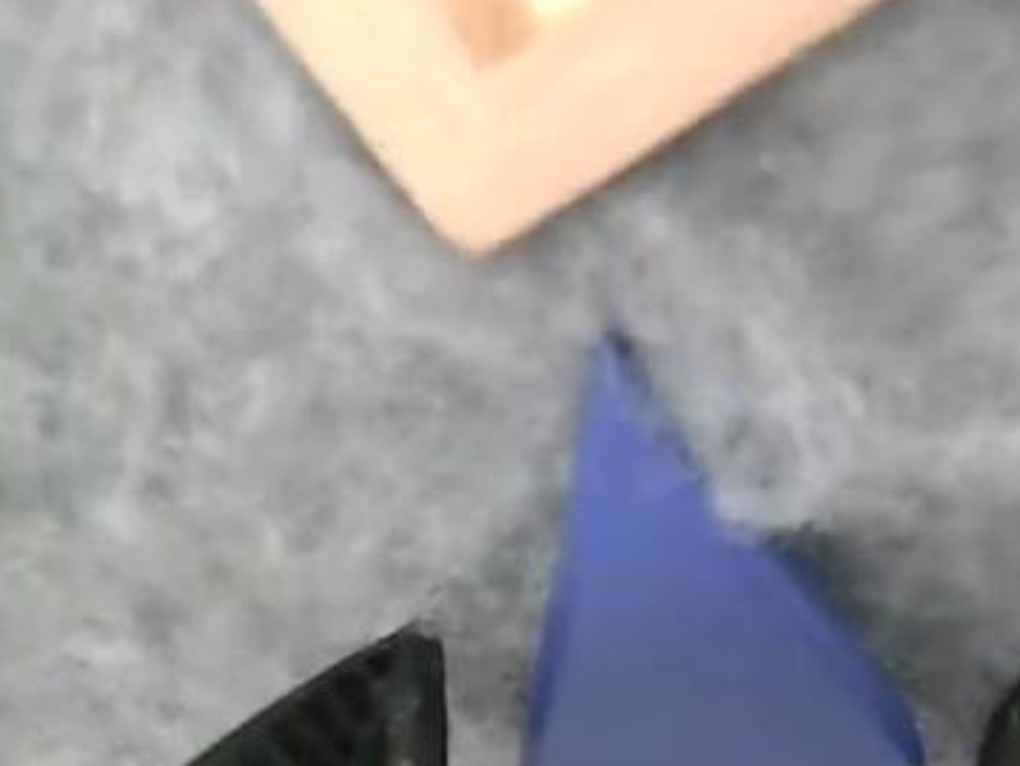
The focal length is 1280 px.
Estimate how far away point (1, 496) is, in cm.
11.8
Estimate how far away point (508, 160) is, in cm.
8.6
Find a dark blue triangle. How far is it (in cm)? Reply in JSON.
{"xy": [708, 710], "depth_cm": 11.1}
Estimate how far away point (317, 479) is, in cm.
11.2
